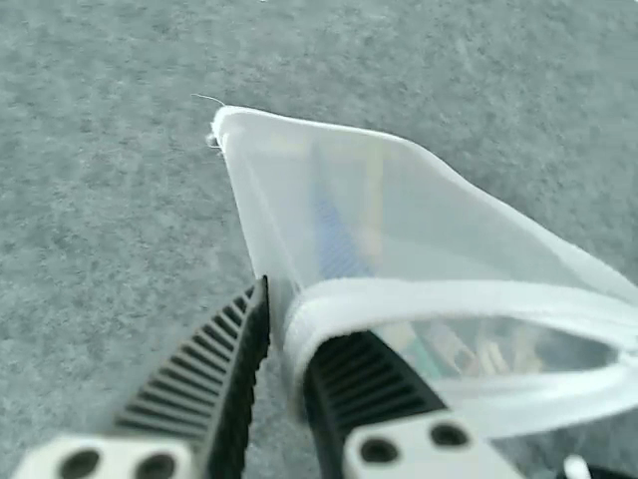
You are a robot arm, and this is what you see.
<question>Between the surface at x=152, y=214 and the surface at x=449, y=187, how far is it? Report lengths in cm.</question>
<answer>18.4 centimetres.</answer>
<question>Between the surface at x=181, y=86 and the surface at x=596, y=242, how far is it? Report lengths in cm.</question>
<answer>28.0 centimetres.</answer>
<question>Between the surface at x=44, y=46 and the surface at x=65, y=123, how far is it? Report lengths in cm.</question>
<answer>5.0 centimetres.</answer>
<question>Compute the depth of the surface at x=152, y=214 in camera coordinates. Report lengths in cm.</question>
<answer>26.2 centimetres.</answer>
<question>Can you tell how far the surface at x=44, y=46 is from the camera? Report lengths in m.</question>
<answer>0.268 metres.</answer>
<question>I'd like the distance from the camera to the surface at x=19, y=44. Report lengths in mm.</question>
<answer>266 millimetres.</answer>
